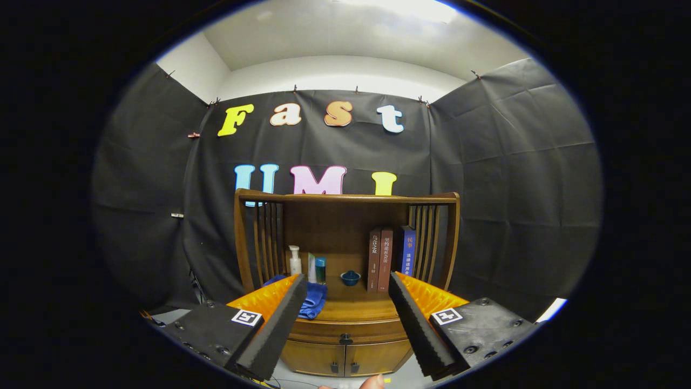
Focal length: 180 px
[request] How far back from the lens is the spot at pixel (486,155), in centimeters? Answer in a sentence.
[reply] Seen from the camera, the spot at pixel (486,155) lies at a depth of 73.2 cm.
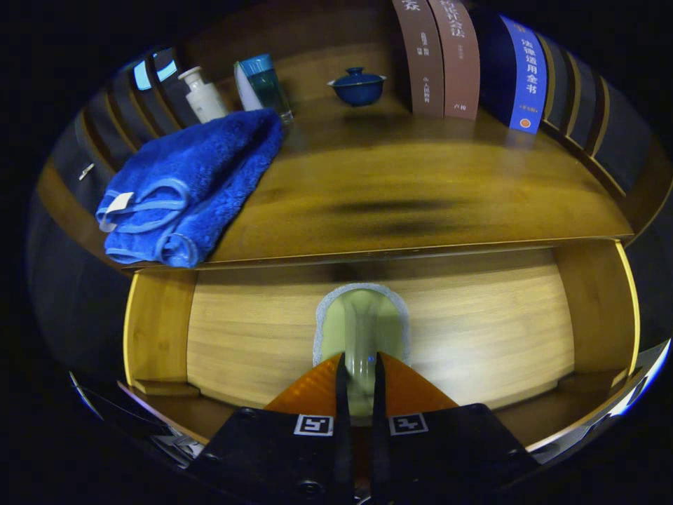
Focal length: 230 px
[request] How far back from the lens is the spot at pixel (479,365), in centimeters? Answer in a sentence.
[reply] Seen from the camera, the spot at pixel (479,365) lies at a depth of 15.2 cm.
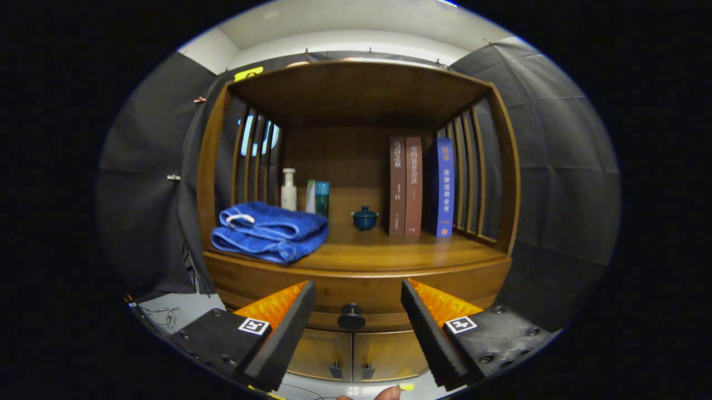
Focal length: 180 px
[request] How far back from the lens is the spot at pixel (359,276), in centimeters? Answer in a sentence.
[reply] Seen from the camera, the spot at pixel (359,276) lies at a depth of 21.8 cm.
